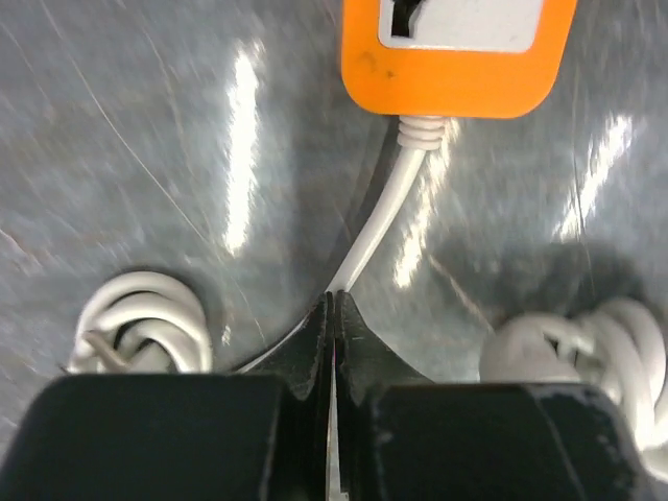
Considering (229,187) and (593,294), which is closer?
(229,187)

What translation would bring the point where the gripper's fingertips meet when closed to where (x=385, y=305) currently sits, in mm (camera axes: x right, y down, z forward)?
(20, 2, 12)

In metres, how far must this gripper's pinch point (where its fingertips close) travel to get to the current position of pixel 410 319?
0.035

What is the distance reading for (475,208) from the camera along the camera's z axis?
141 mm

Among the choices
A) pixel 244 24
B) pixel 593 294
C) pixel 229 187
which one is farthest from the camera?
pixel 593 294

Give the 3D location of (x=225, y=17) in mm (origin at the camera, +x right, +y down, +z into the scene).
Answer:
(-31, -64, 111)

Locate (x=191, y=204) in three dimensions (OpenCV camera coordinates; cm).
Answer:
(-5.0, -1.6, 13.8)

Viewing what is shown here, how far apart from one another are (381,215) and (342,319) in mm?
37

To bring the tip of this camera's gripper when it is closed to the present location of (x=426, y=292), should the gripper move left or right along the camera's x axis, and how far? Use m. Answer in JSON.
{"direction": "right", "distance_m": 0.035}

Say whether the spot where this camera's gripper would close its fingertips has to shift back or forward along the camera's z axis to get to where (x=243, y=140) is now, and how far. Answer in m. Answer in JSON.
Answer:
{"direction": "back", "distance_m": 0.022}

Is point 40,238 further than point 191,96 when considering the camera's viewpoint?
Yes

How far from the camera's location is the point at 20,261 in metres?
0.148

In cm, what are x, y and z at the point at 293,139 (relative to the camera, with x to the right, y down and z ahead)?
(-1.4, -3.5, 12.8)

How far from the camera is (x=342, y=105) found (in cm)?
12.3

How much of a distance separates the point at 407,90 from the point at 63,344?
0.553 ft

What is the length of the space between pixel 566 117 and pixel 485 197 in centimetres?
3.4

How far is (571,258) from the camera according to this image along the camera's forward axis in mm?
152

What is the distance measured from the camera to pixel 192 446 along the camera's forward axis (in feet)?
0.102

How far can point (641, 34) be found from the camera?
115mm

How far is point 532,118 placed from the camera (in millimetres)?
126

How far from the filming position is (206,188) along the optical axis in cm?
13.5

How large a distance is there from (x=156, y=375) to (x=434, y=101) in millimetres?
83

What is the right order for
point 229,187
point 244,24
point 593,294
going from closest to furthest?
point 244,24
point 229,187
point 593,294

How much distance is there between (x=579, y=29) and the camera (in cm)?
11.4

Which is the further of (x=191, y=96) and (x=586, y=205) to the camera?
(x=586, y=205)

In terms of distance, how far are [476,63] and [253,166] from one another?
0.074m

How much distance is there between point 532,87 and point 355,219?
6.9 cm
